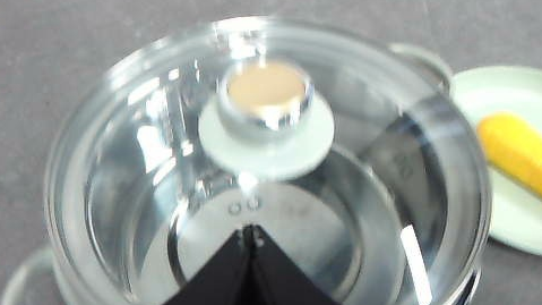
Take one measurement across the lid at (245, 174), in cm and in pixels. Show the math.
Physical size ~ 24.2 cm
Edge pixels: (49, 168), (487, 182)
Size in the image = sqrt((487 - 49)**2 + (182 - 168)**2) = 438 px
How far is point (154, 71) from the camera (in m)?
0.344
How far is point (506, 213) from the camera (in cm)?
41.6
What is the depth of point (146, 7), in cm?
61.7
